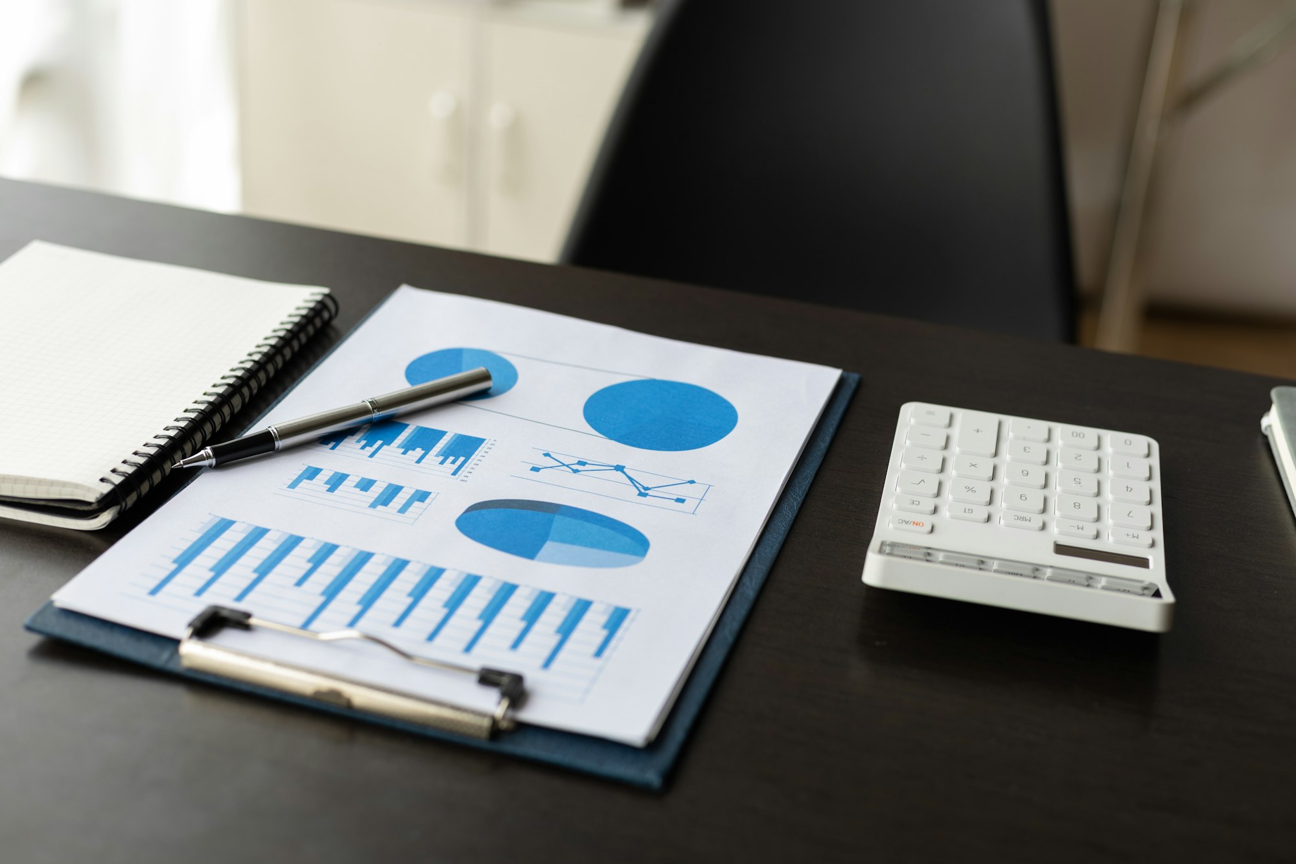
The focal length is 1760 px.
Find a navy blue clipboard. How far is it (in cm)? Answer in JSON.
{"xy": [530, 735], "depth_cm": 52.7}
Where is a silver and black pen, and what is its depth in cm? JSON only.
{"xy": [342, 419], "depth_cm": 66.3}
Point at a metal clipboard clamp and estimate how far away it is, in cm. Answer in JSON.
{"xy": [345, 686], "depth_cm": 53.5}
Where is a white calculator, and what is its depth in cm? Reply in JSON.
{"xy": [1022, 516], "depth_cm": 61.9}
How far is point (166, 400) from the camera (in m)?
0.666
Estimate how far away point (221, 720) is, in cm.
53.0
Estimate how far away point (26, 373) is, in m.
0.678
